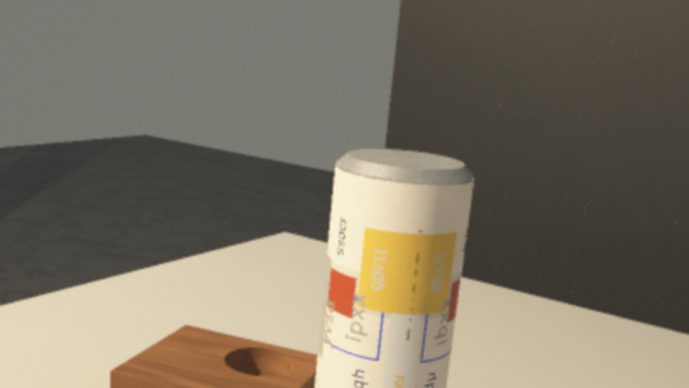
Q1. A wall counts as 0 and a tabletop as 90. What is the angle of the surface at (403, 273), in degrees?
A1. 0

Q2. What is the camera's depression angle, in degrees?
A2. 11

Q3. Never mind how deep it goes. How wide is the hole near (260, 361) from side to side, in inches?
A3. 1.3

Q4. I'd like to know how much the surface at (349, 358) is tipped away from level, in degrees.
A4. 90

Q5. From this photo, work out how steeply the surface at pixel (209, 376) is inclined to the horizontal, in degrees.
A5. 0

